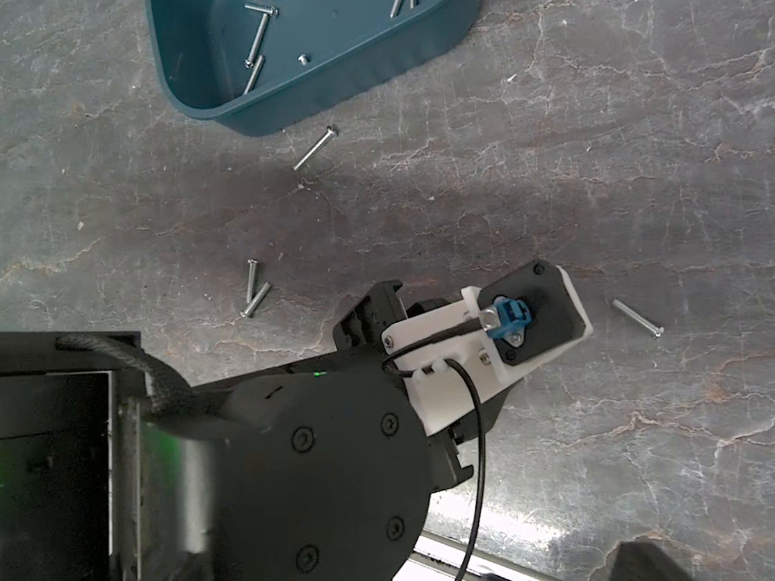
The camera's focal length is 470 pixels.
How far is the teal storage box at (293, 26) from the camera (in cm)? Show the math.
Physical span ≈ 23.8 cm
Edge pixels: (149, 26), (470, 26)
Apparent span = 470 - 149 = 321 px
Distance = focal length × physical span / apparent span = 470 × 23.8 / 321 = 34.8 cm
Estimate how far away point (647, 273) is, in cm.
29.5
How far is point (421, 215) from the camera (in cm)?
34.1
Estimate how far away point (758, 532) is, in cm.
27.0
